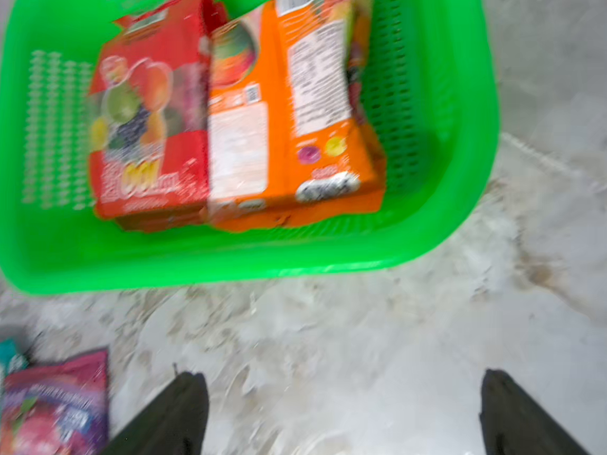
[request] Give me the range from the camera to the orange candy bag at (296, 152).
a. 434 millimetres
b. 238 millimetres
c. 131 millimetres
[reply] b. 238 millimetres
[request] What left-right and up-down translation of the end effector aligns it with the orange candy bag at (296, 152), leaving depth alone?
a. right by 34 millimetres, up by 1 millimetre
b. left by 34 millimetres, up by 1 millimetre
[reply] b. left by 34 millimetres, up by 1 millimetre
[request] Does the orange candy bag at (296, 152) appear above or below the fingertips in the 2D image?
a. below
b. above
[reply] b. above
